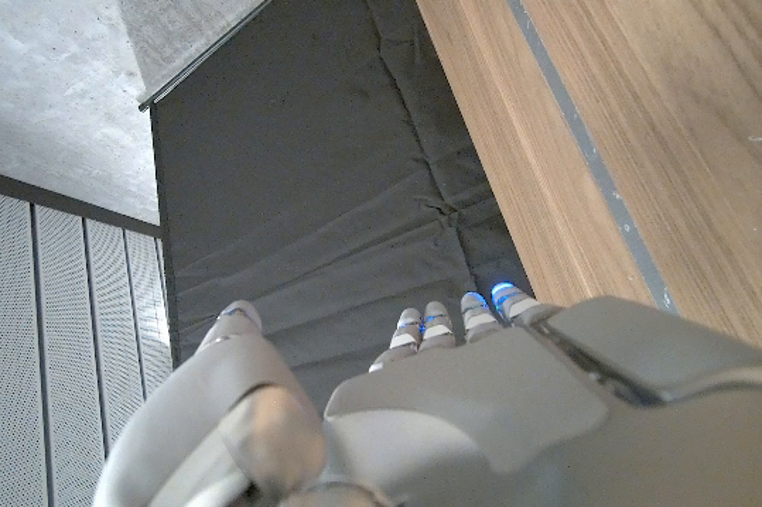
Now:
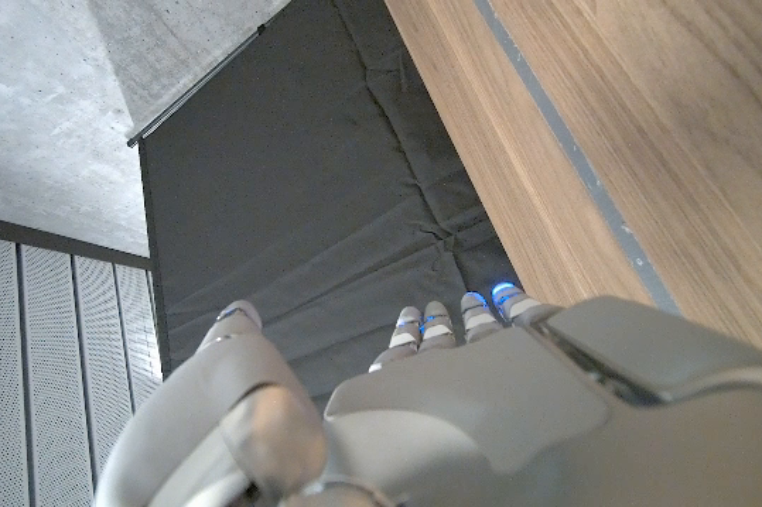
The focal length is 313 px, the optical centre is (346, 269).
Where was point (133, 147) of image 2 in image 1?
[144, 112]
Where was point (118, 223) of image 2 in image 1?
[128, 189]
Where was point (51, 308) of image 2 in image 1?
[64, 268]
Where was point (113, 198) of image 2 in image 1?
[124, 163]
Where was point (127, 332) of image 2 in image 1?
[136, 295]
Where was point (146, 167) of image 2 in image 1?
[157, 133]
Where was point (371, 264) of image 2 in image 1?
[375, 237]
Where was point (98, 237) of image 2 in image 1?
[109, 202]
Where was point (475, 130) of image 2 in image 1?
[485, 103]
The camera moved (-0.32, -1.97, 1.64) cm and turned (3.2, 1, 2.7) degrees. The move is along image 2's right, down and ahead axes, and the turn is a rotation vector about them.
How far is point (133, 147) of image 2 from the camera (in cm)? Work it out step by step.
Match in image 1: (144, 112)
Lens distortion: small, but non-square pixels can throw off triangulation
Depth by eye ≈ 113.6 cm
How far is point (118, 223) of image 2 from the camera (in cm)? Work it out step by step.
Match in image 1: (128, 189)
Lens distortion: small
With the camera's turn undone = (128, 189) rotated by (-3.2, -1, -2.7) degrees = (119, 217)
Disparity in y = 217 − 223 = -6 px, too small to triangulate
Depth by eye ≈ 148.8 cm
